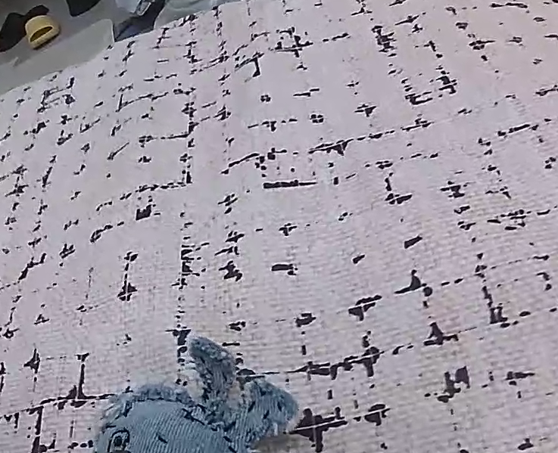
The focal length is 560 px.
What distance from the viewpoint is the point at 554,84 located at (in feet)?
0.75

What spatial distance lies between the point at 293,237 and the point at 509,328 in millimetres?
86

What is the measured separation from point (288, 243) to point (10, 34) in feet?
6.42

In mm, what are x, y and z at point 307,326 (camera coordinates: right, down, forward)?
(9, 33, 185)

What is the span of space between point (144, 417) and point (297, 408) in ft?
0.15

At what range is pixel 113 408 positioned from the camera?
164 millimetres

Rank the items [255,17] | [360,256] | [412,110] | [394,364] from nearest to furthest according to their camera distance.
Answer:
1. [394,364]
2. [360,256]
3. [412,110]
4. [255,17]

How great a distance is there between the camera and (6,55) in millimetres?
1747

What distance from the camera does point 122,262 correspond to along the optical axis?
8.91 inches

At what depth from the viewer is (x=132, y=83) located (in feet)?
1.07

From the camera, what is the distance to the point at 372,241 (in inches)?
7.92

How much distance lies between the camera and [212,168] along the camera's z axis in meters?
0.25

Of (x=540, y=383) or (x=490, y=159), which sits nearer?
(x=540, y=383)

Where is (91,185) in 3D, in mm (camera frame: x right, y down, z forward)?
(-92, -22, 272)

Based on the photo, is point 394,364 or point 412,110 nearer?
point 394,364

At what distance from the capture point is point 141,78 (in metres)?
0.33

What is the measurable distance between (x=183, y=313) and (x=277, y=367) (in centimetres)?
4.3

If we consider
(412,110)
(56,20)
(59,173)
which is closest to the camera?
(412,110)

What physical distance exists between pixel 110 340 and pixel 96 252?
5.1cm

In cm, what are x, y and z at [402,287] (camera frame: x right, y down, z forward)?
(4.1, 1.9, 18.6)

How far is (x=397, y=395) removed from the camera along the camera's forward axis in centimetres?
16.0
